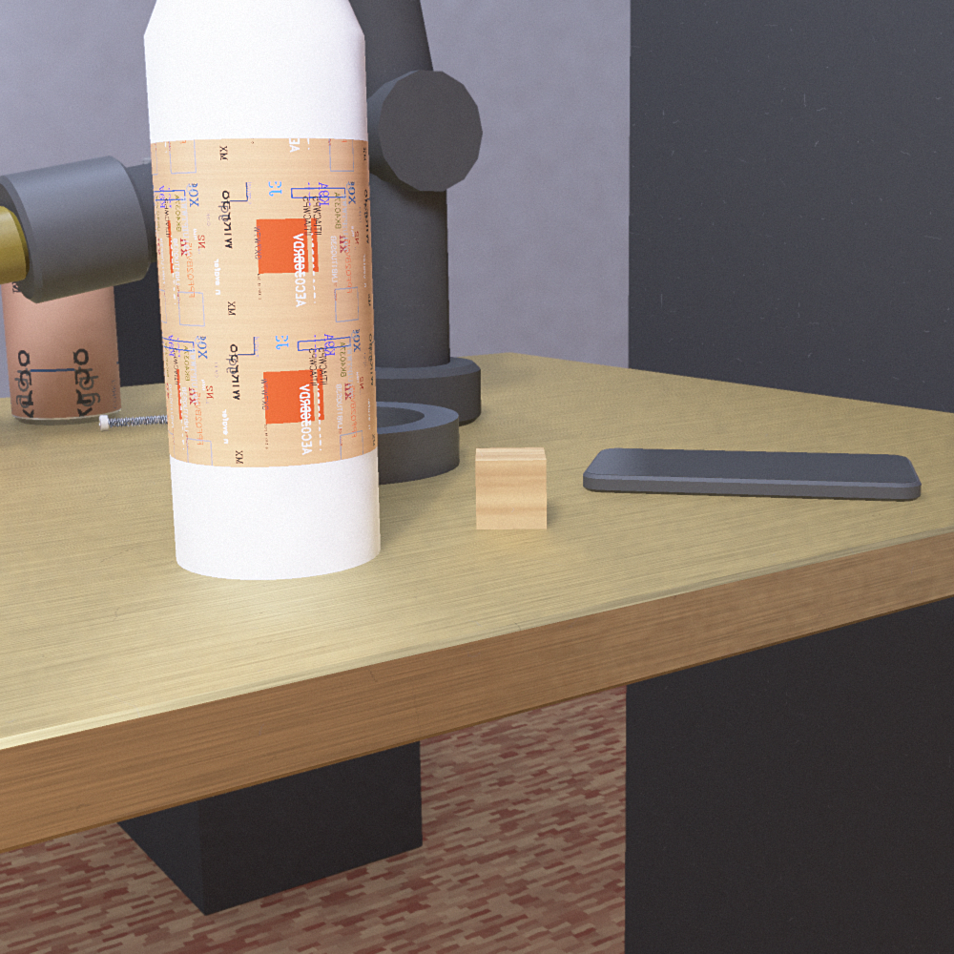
The distance from the camera to the bolt located at (x=137, y=422) is 801 mm.
By my estimate, the block located at (x=510, y=488) is 539 mm from the camera.
The z-distance from the camera to the point at (x=593, y=251) is 4140 mm.
Of the pair the point at (x=303, y=170) and the phone located at (x=754, y=474), the one farther out is the phone located at (x=754, y=474).
In this image, the depth of the point at (x=206, y=185) is roughly 450 mm.
With the point at (x=343, y=211) set to zero depth, the point at (x=34, y=230) sits at 196 mm.
By my estimate, the point at (x=799, y=19) is 1058 mm from the camera.
The estimated depth of the point at (x=340, y=472) from the camera is 479 mm.
